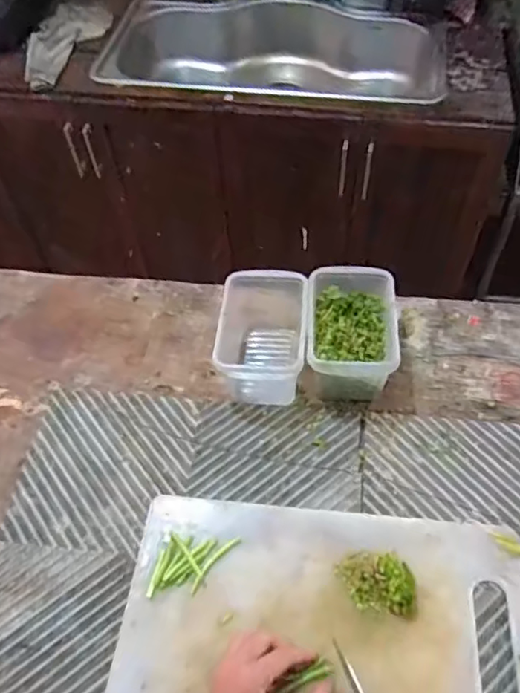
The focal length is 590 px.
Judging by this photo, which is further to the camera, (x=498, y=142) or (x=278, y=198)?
(x=278, y=198)

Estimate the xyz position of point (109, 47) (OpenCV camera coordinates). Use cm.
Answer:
(-37.3, -74.3, 147.5)

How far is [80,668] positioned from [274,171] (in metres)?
1.183

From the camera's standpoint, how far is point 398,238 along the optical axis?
1.520 m

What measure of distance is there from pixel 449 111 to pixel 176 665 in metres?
1.208

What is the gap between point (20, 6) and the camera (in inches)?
61.30

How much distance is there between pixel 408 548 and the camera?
61.4cm

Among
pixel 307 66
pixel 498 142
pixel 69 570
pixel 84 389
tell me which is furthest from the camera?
pixel 307 66

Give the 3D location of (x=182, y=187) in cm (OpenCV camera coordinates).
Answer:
(-20.5, -42.0, 156.2)

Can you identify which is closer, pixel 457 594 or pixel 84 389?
pixel 457 594

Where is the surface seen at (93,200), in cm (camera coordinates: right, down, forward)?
(-46.2, -40.7, 165.1)

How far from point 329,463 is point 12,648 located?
0.377 m

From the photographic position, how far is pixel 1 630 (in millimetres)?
594

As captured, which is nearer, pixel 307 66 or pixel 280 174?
pixel 280 174

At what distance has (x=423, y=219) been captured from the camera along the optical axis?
1.472m

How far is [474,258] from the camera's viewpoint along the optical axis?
5.053 ft

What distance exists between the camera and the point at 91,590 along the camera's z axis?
61.3cm

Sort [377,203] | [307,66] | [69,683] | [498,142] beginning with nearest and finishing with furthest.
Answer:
[69,683] < [498,142] < [377,203] < [307,66]

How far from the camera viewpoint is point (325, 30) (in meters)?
1.638

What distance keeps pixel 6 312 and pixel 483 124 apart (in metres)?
1.056

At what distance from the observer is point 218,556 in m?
0.617

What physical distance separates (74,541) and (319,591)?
27.1 centimetres

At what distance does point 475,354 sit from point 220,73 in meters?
1.358
